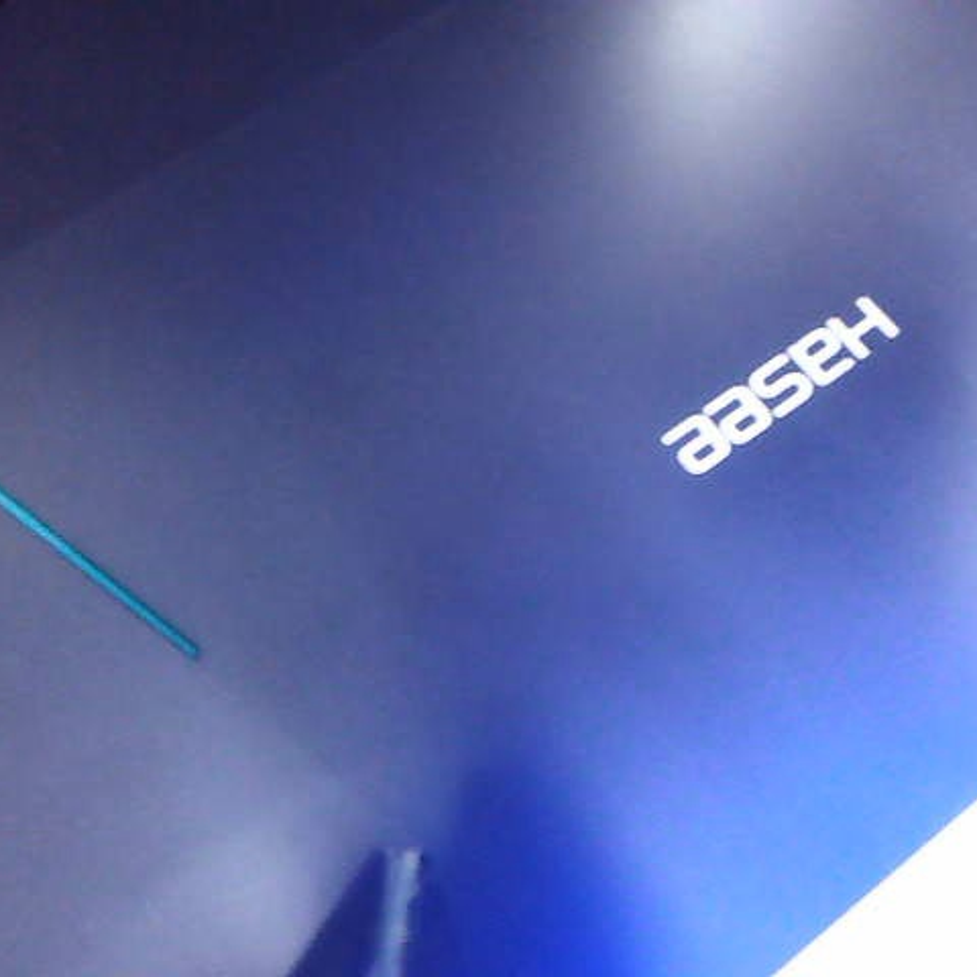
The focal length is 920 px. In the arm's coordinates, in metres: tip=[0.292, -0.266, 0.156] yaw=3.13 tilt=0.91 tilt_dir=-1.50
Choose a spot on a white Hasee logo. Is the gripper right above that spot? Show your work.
White Hasee logo: pixel (778, 389)
Going straight down, the gripper lands at: (459, 869)
Gap right in the picture ≈ 0.055 m
Gap up in the picture ≈ 0.082 m
Picture right, in the arm's axes = (cos(yaw), sin(yaw)) = (cos(3.13), sin(3.13)) = (-1.000, 0.012)
Picture up, in the arm's axes = (-sin(yaw), cos(yaw)) = (-0.012, -1.000)
Move = gap right × picture right + gap up × picture up = 0.055 × (-1.000, 0.012) + 0.082 × (-0.012, -1.000) = (-0.056, -0.081) m
New position = tip + move = (0.292, -0.266) + (-0.056, -0.081) = (0.236, -0.347) m
Length of the move = √((-0.056)² + (-0.081)²) = 0.098 m
Lined up (within 0.02 m)? 0.098 ≥ 0.02, so no
